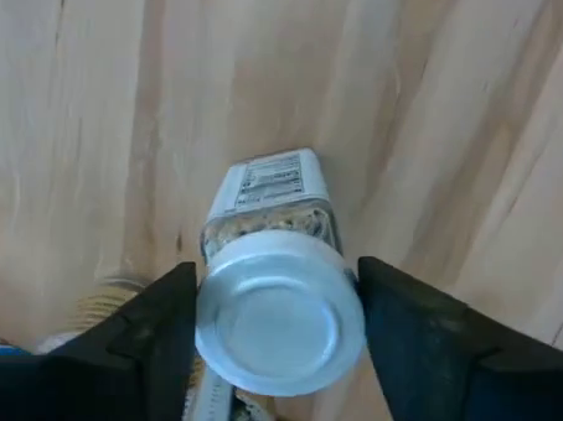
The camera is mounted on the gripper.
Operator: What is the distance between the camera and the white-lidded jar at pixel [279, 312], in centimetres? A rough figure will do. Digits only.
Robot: 9
